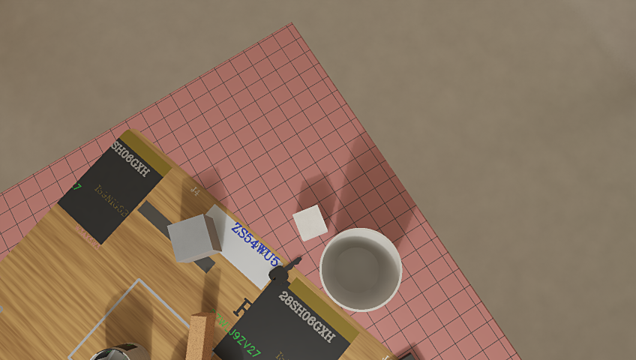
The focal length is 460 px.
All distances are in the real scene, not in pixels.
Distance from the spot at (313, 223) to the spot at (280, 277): 8.7 cm
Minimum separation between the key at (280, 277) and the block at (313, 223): 2.1 cm
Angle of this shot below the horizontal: 78°
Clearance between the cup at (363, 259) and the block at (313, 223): 2.1 cm
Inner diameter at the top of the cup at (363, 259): 8.7 cm
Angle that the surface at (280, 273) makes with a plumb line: 90°
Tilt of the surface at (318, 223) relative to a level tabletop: 0°
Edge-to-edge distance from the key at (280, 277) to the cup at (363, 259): 3.9 cm
